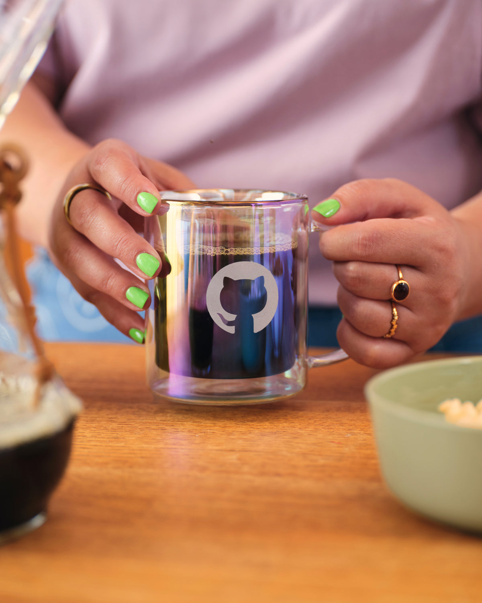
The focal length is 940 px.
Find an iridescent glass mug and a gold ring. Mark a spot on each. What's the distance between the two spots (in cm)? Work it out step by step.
Iridescent glass mug: at (229, 297), depth ≈ 45.3 cm
Gold ring: at (74, 193), depth ≈ 51.1 cm
Difference across the image ≈ 10.2 cm
Depth difference = 51.1 - 45.3 = 5.8 cm
Straight-line distance = sqrt(difference across the image^2 + depth difference^2) = sqrt(10.2^2 + 5.8^2) = 11.7 cm
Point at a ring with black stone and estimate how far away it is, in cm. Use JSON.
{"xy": [400, 288], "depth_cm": 51.3}
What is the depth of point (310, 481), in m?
0.408
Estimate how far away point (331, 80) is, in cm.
68.8
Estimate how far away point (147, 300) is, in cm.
48.8
